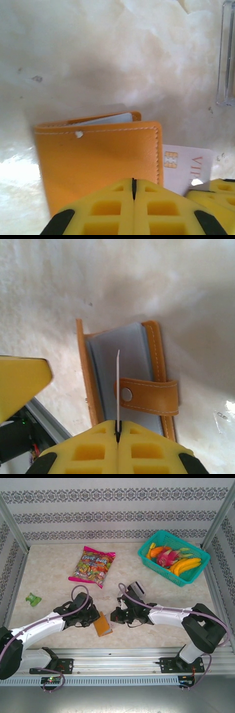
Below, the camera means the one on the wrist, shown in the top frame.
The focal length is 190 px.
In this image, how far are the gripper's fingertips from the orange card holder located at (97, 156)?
1.3 in.

